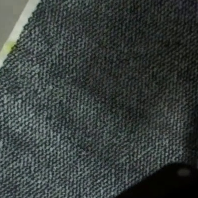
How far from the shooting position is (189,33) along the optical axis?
290 mm

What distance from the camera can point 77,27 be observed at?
0.306m

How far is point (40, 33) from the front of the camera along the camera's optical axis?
31.2 centimetres

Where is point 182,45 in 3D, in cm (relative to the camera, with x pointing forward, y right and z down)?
(29.1, 6.7, -4.4)

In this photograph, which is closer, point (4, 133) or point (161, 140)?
point (161, 140)

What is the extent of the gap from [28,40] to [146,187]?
9.02 inches

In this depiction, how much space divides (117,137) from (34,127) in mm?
68

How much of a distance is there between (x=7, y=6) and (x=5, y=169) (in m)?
0.134

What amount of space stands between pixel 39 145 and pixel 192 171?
215mm

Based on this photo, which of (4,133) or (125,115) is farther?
(4,133)

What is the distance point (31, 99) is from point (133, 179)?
105 mm

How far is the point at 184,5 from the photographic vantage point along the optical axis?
290mm

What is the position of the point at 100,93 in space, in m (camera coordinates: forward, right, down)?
(0.302, 0.001, -0.004)

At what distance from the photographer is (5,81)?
0.320 metres

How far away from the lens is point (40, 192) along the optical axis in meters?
0.316

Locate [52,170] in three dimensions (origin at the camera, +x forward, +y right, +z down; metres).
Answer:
(0.314, -0.037, 0.058)

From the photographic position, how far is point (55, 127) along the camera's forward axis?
1.018 ft

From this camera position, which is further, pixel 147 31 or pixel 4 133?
pixel 4 133

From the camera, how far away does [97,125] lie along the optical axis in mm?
303

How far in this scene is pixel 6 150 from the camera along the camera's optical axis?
12.69 inches

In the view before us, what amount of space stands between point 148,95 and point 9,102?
0.369ft
